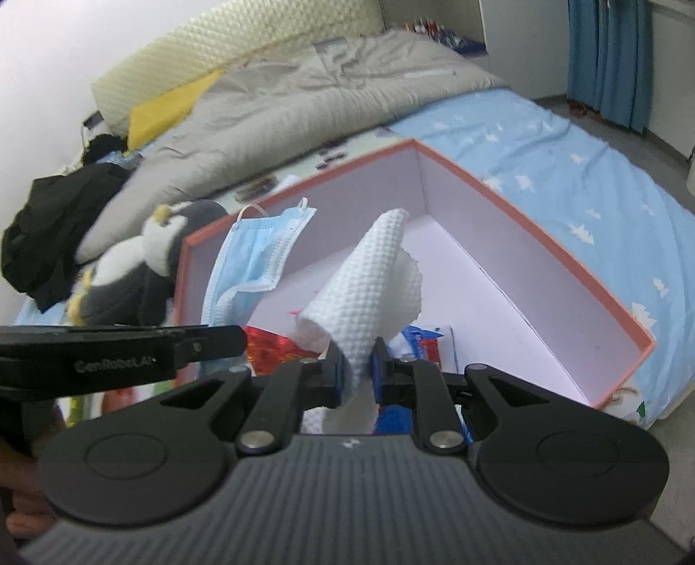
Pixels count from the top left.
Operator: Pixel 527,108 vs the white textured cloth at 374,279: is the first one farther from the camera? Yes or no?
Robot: yes
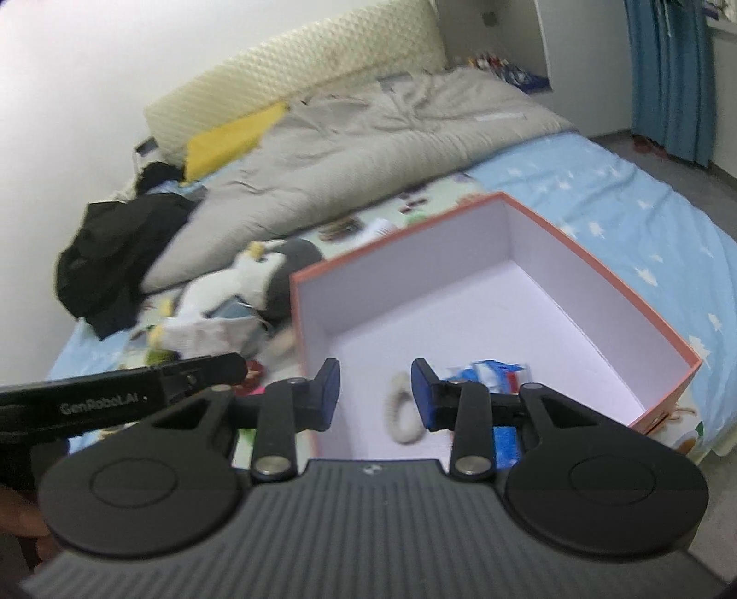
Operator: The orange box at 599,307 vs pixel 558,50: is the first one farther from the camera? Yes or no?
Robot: no
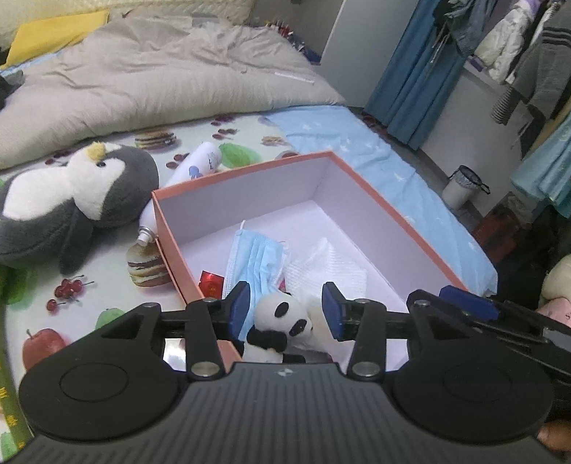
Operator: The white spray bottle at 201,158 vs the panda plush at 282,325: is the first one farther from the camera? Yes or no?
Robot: yes
